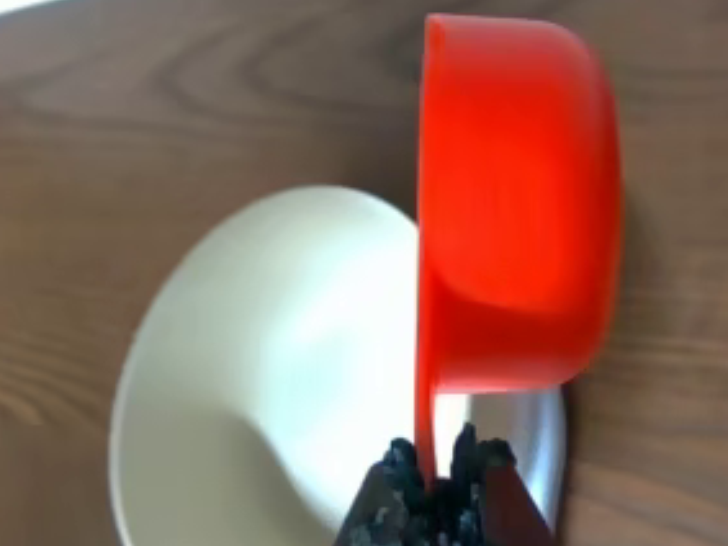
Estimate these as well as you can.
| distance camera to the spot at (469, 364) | 9.5 cm |
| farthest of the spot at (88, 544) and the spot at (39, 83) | the spot at (39, 83) |
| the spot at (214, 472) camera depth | 37.2 cm |
